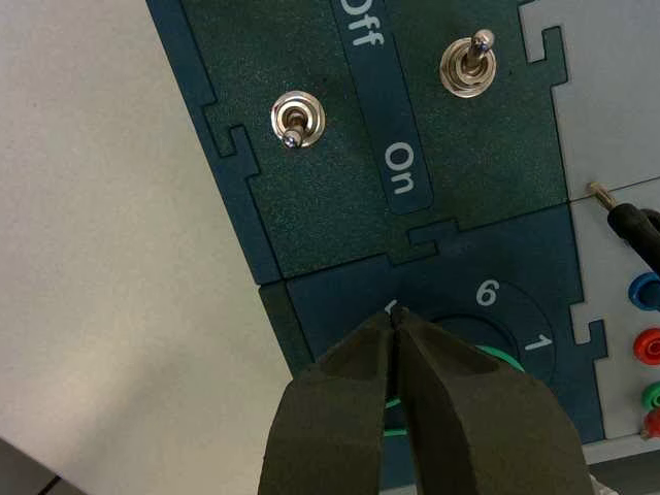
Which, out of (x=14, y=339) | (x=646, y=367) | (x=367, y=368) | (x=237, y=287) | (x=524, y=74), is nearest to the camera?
(x=367, y=368)

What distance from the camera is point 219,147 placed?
14.3 centimetres

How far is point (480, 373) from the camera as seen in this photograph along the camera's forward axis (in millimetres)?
87

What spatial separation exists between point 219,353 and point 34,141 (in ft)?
0.493

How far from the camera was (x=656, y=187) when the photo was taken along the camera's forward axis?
13.2 centimetres

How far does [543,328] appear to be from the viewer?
15.1 cm

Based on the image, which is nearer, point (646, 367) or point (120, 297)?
point (646, 367)

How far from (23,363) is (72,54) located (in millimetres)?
189

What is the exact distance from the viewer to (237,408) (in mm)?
281

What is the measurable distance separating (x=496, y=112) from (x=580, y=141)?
2.8cm

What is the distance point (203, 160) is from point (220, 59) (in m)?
0.105

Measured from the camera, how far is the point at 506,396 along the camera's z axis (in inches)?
3.02

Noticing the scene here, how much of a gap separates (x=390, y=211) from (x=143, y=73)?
15.6cm

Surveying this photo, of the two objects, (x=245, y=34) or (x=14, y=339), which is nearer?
(x=245, y=34)

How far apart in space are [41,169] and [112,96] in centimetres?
5.8

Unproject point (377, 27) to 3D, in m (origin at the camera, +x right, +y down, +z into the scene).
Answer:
(0.014, -0.065, 0.127)

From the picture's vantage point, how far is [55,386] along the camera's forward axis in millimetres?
289

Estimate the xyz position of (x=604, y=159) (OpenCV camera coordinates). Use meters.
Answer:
(0.087, -0.028, 0.131)

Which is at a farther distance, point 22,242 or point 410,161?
point 22,242

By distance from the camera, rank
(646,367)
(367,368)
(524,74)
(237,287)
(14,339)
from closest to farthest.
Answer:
(367,368) → (524,74) → (646,367) → (237,287) → (14,339)

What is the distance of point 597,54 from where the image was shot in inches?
4.83

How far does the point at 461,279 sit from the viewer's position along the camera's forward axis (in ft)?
0.486

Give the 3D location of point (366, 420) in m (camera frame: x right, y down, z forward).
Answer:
(0.006, 0.029, 0.072)
